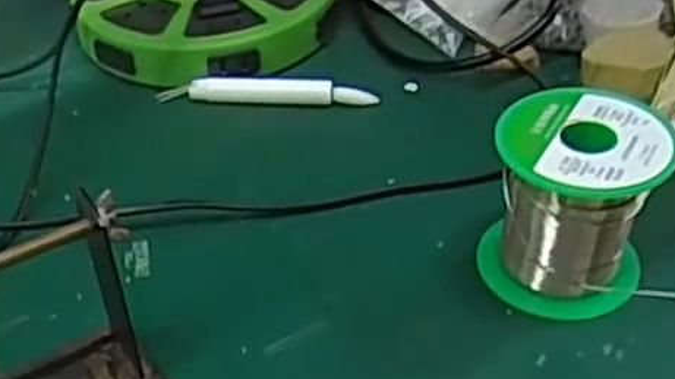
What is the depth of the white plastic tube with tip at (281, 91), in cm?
50.5
